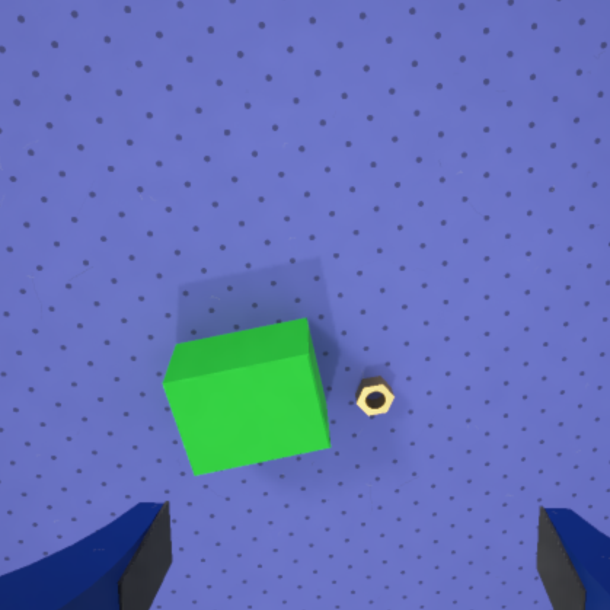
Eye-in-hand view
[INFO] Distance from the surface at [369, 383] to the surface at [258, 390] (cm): 4.9
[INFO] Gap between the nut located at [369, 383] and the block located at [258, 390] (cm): 1.2
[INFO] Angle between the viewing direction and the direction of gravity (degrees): 25
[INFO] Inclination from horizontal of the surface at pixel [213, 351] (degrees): 90
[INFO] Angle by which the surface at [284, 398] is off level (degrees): 0
